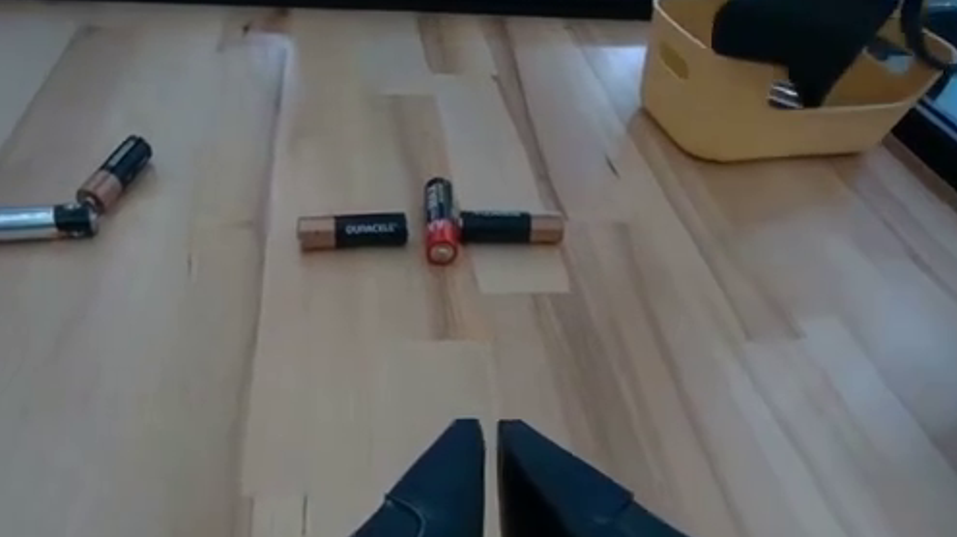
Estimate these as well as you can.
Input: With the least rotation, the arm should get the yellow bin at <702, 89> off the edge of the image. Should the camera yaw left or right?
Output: Left.
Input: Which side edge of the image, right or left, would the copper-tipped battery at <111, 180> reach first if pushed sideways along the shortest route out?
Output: Left.
